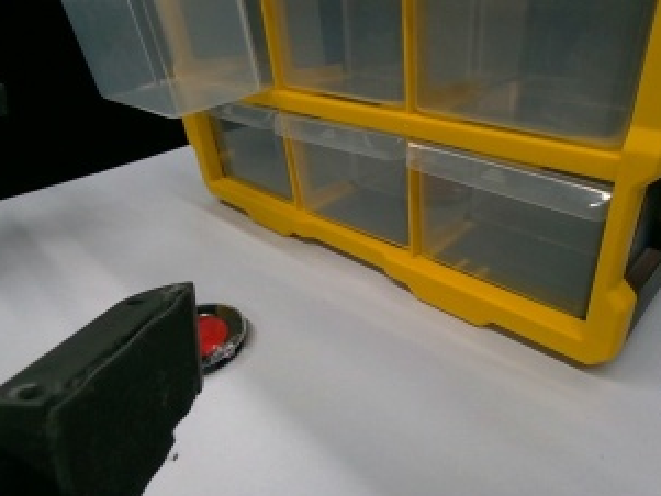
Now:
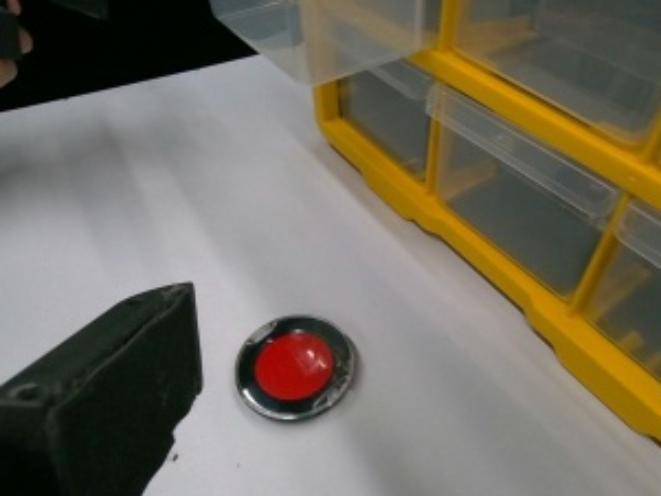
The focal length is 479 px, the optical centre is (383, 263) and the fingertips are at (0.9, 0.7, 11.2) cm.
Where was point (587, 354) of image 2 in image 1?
[432, 279]
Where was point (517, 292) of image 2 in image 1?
[373, 255]
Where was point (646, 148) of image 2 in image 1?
[407, 102]
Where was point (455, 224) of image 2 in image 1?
[322, 223]
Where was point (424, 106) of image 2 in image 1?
[274, 130]
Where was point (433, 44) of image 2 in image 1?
[271, 86]
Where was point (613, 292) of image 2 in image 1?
[444, 236]
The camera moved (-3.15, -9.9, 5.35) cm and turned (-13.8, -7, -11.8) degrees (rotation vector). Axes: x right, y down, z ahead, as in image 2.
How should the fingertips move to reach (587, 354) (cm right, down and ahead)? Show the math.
Match in image 1: (432, 279)
Lens distortion: small
With the camera's turn undone = (432, 279) rotated by (13.8, 7, 11.8) degrees = (501, 178)
Shift in y = 178 − 354 = -176 px
Pixels from centre = 178 − 263 = -85 px
Depth = (focal length × move down − pixels from centre × move ahead) ÷ shift = (479 × (-9.9) − (-85) × 5.35) ÷ (-176) = (-4742.1 − (-454.75)) ÷ (-176) = -4287.35 ÷ (-176) = 24.4 cm
Right of the camera = (x − centre x) × depth ÷ focal length = (587 − 383) × 24.4 ÷ 479 = 10.4 cm
Down from the camera = (y − centre y) × depth ÷ focal length = (354 − 263) × 24.4 ÷ 479 = 4.6 cm
From the fingertips = (right, down, depth) − fingertips = (10.4, 4.6, 24.4) − (0.9, 0.7, 11.2) = (9.5, 3.9, 13.2) cm
Would the fingertips close on that exact spot? no
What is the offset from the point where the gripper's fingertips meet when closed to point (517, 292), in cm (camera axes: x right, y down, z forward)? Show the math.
Match in image 1: (373, 255)
Lens distortion: small
With the camera's turn undone = (373, 255) rotated by (13.8, 7, 11.8) degrees = (446, 141)
Shift in y = 141 − 292 = -151 px
Pixels from centre = 141 − 263 = -122 px
Depth = (focal length × move down − pixels from centre × move ahead) ÷ shift = (479 × (-9.9) − (-122) × 5.35) ÷ (-151) = (-4742.1 − (-652.7)) ÷ (-151) = -4089.4 ÷ (-151) = 27.1 cm
Right of the camera = (x − centre x) × depth ÷ focal length = (517 − 383) × 27.1 ÷ 479 = 7.6 cm
Down from the camera = (y − centre y) × depth ÷ focal length = (292 − 263) × 27.1 ÷ 479 = 1.6 cm
From the fingertips = (right, down, depth) − fingertips = (7.6, 1.6, 27.1) − (0.9, 0.7, 11.2) = (6.7, 0.9, 15.9) cm
Would the fingertips close on that exact spot? no
